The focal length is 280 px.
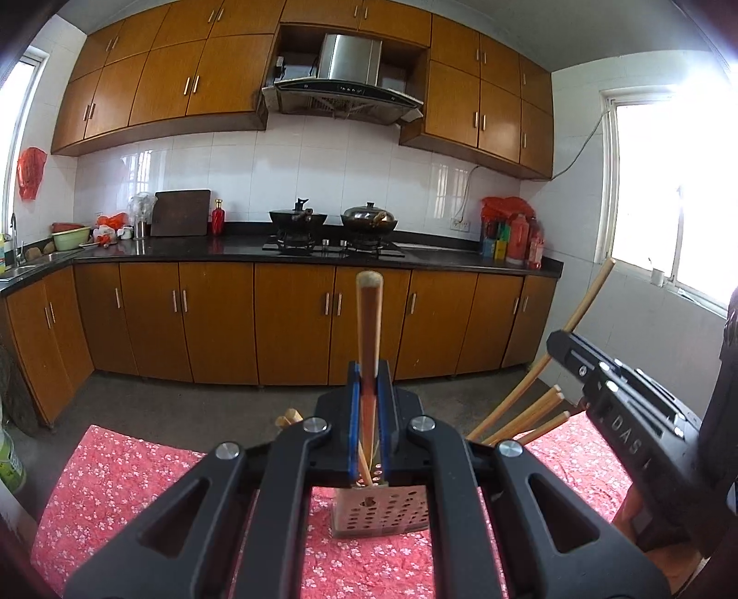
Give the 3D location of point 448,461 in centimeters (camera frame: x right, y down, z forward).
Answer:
(2.0, 4.0, 6.1)

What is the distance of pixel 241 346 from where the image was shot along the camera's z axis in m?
1.273

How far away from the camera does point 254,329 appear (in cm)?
126.1

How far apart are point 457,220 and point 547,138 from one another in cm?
99.2

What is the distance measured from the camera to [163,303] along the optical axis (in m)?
1.094

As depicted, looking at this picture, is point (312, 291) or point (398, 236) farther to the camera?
point (398, 236)

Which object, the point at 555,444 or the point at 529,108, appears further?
the point at 529,108

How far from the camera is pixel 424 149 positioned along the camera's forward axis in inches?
65.40

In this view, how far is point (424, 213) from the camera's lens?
184.9cm

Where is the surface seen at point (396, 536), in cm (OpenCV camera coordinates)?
(3.6, 29.5, 26.2)

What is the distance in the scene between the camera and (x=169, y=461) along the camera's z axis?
293 millimetres

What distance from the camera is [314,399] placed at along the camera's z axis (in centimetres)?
140.7

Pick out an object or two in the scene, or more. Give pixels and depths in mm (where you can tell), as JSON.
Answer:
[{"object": "stove", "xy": [332, 247], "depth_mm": 1371}, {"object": "wooden chopstick", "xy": [369, 322]}, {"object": "red floral tablecloth", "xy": [121, 465]}, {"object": "green container", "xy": [9, 460]}, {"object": "dark counter", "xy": [229, 249], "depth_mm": 1194}, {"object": "perforated utensil holder", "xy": [383, 511], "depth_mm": 235}]

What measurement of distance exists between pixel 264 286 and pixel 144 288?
62.7 centimetres

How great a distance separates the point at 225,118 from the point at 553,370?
257.7cm

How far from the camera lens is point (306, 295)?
127.0 centimetres

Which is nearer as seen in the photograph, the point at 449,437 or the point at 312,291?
the point at 449,437

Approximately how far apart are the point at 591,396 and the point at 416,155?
1.923 meters
